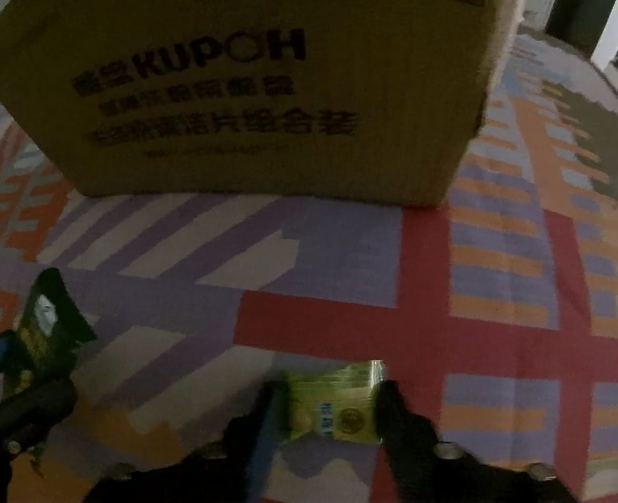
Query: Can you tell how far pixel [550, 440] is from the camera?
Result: About 3.8 inches from the camera.
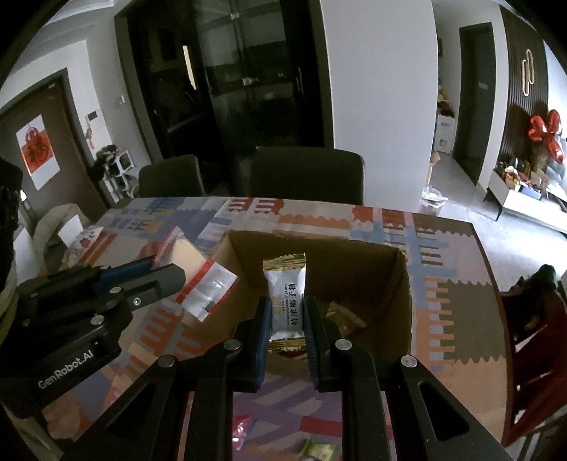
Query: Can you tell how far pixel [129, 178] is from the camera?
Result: About 62.8 inches from the camera.
